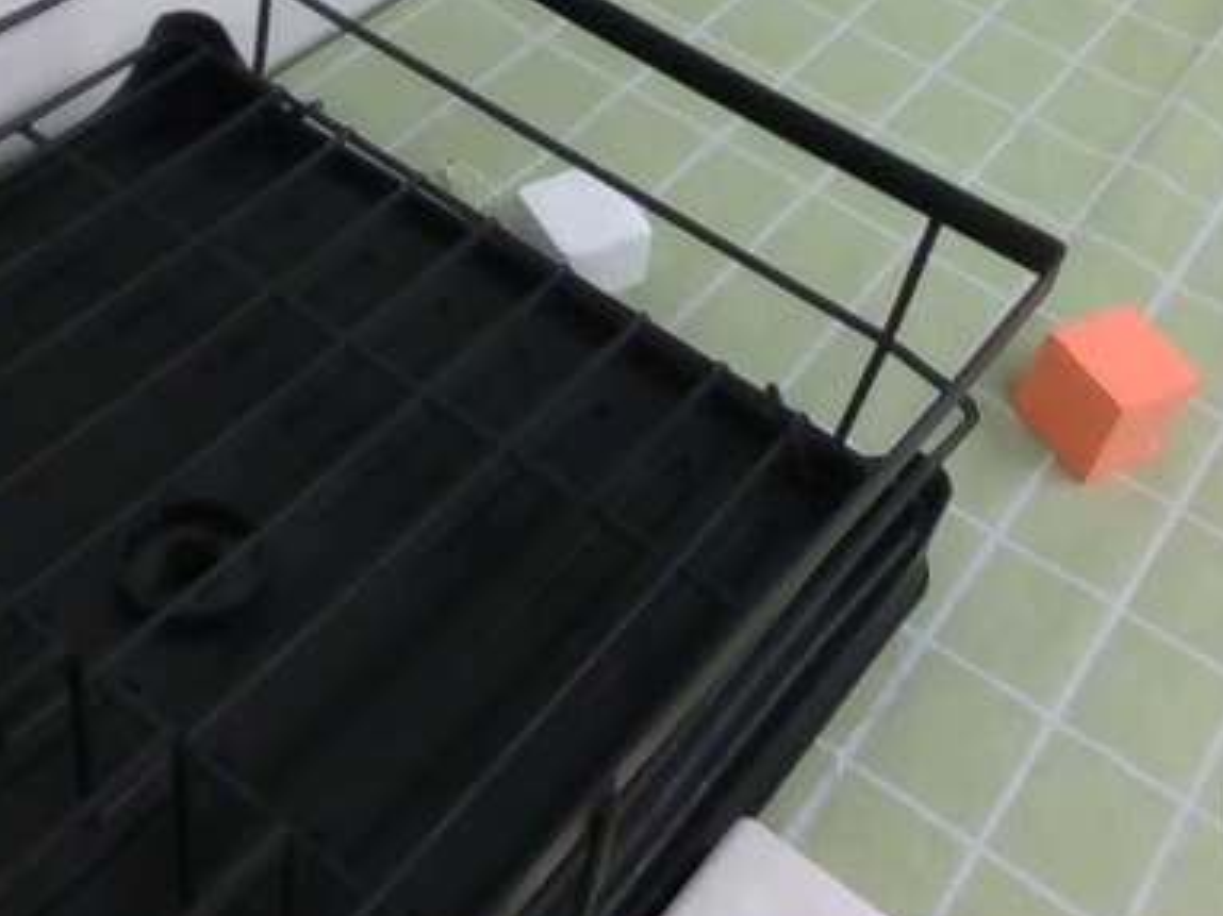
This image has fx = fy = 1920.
Told to pick the object farther right in the photo, which should the robot choose: the white cube at pixel (573, 218) or the orange cube at pixel (1106, 384)?
Answer:
The orange cube
Going sideways from the right border of the picture to the white cube at pixel (573, 218), would the path cross the orange cube at pixel (1106, 384)'s horizontal position?
Answer:
Yes
